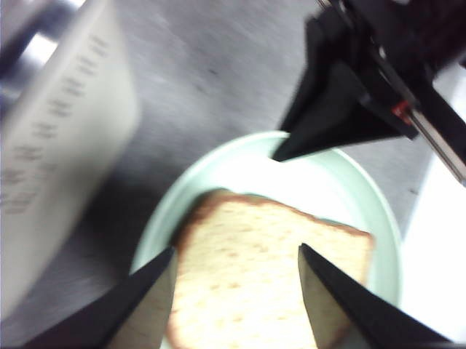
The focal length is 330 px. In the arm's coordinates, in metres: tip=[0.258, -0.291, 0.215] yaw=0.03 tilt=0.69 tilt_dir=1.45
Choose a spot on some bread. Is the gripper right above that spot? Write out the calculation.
Bread: at (247, 305)
Where the gripper would land: (226, 264)
Gap right in the picture: about 0.012 m
Gap up in the picture: about -0.022 m
Picture right, in the arm's axes = (cos(yaw), sin(yaw)) = (cos(0.03), sin(0.03)) = (1.000, 0.030)
Picture up, in the arm's axes = (-sin(yaw), cos(yaw)) = (-0.030, 1.000)
Move = gap right * picture right + gap up * picture up = 0.012 * (1.000, 0.030) + (-0.022) * (-0.030, 1.000) = (0.013, -0.022) m
Goal = tip + move = (0.258, -0.291) + (0.013, -0.022) = (0.271, -0.313) m
Distance to move = sqrt(0.013^2 + (-0.022)^2) = 0.026 m
Lined up (within 0.02 m)? 0.026 >= 0.02, so no
